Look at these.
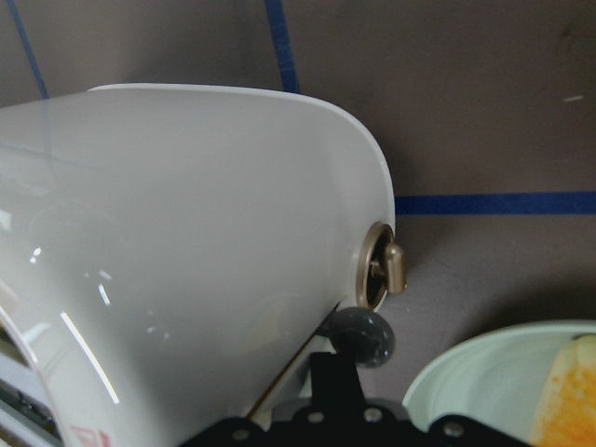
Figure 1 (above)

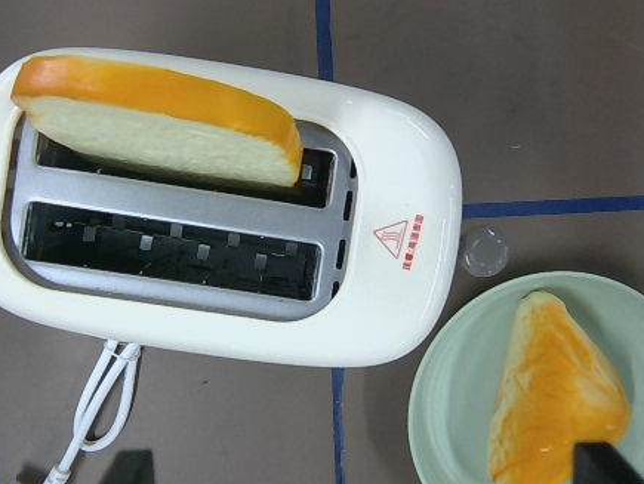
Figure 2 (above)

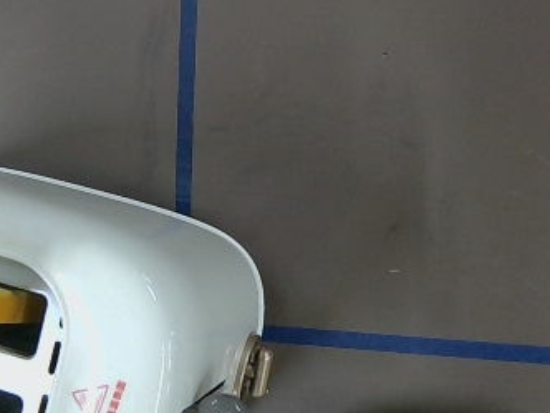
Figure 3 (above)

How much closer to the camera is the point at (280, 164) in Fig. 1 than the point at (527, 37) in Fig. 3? 263 mm
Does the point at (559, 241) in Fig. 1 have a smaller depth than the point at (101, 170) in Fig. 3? yes
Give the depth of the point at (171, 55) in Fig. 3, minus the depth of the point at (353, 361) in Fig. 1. 310 mm
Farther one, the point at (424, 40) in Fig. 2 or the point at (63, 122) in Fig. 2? the point at (424, 40) in Fig. 2
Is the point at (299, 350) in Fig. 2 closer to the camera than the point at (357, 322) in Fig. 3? yes
